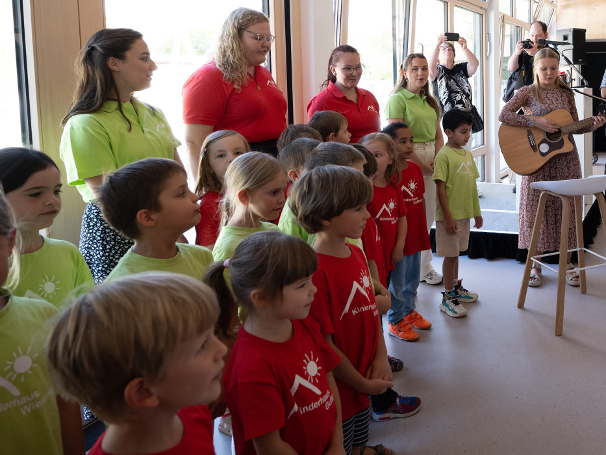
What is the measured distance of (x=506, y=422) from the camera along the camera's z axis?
2.15 metres

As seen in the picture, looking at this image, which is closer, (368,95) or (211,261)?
(211,261)

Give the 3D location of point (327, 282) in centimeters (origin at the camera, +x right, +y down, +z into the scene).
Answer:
(7, 15, 156)

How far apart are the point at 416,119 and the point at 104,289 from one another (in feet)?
9.68

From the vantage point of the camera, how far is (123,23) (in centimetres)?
241

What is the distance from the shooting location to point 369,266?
82.1 inches

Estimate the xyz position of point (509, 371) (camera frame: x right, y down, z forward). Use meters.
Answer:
(0.96, 0.67, 2.59)

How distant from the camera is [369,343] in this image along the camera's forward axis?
1.65 m

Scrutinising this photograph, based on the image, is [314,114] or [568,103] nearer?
[314,114]

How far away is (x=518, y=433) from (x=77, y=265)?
5.48ft

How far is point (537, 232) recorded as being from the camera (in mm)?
3286

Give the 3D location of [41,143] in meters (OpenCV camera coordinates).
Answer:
(-0.98, -0.32, 2.08)

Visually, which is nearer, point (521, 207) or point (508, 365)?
point (508, 365)

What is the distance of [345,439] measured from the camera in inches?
64.1

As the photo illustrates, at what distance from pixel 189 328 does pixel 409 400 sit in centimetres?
168

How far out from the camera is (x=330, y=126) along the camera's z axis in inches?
102

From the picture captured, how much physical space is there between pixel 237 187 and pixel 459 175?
6.56ft

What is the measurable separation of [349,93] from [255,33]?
776mm

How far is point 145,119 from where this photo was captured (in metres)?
2.05

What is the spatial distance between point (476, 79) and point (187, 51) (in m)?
5.94

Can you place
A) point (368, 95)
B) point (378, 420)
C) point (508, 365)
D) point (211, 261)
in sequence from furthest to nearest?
point (368, 95), point (508, 365), point (378, 420), point (211, 261)

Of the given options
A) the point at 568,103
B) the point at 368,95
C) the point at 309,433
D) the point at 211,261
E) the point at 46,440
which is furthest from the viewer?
the point at 568,103

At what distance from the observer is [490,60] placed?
7.99m
